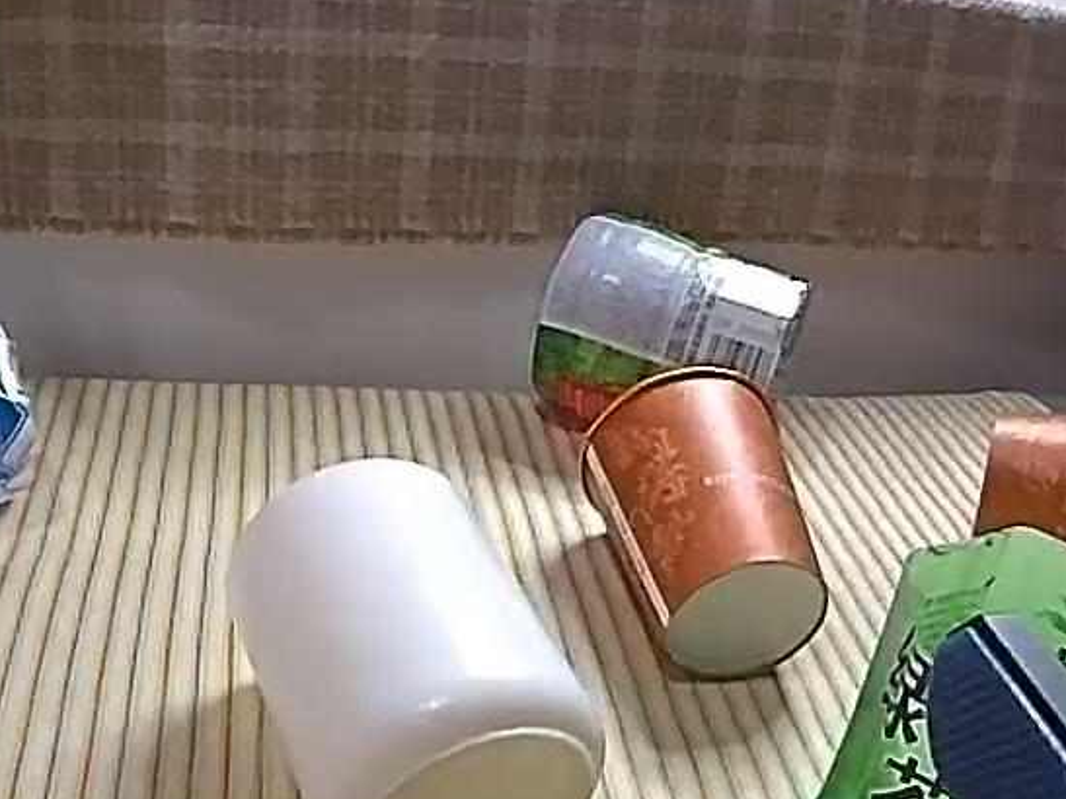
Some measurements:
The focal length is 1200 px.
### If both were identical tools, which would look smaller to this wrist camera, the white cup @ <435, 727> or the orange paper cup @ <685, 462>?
The orange paper cup.

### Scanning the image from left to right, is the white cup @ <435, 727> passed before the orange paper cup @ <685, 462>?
Yes.

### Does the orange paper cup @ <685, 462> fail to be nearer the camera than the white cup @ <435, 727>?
Yes.

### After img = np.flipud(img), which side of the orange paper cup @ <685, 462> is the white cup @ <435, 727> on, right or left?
Left.

